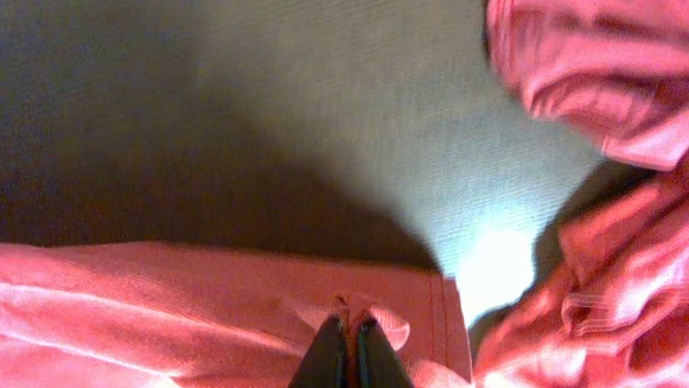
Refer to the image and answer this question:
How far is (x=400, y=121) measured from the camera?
220 millimetres

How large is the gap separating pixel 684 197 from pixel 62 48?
35.2cm

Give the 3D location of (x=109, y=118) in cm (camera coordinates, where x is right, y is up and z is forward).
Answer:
(-13.5, 4.4, 22.1)

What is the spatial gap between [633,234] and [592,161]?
46 mm

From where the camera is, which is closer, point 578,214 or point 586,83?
point 586,83

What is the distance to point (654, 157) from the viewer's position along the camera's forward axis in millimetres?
185

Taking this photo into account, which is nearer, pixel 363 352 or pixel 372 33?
pixel 363 352

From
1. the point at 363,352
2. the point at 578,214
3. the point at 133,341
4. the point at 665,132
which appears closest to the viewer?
the point at 363,352

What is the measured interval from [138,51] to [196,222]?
0.101 m

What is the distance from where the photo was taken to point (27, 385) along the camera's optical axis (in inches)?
9.92

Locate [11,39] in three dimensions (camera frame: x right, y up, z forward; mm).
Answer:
(-182, 84, 212)

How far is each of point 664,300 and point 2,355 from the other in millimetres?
410

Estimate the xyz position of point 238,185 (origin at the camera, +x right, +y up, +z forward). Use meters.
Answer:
(-0.063, 0.005, 0.230)

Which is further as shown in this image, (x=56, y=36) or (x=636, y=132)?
(x=56, y=36)

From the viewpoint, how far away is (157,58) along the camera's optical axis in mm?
213

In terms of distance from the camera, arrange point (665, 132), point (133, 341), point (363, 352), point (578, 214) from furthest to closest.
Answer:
1. point (578, 214)
2. point (133, 341)
3. point (665, 132)
4. point (363, 352)

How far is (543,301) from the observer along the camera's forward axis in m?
0.240

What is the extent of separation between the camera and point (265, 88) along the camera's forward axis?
0.216 m

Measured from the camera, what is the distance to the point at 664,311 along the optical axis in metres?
0.226

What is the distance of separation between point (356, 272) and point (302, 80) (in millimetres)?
117

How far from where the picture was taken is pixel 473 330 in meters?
0.252

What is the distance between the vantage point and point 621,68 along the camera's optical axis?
18.8 centimetres

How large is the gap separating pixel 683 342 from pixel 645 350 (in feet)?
0.070
